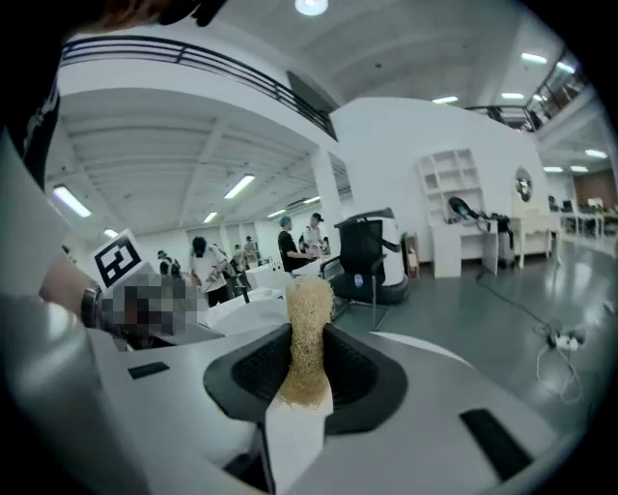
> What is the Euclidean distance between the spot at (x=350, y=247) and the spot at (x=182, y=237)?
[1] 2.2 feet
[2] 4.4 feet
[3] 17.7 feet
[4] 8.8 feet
3
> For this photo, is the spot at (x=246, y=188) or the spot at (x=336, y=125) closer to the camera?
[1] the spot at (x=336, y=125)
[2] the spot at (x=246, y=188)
1
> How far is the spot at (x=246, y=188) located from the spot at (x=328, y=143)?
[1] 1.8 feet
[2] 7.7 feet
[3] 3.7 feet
2
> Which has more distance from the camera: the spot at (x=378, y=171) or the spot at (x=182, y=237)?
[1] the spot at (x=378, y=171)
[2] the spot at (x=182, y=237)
2
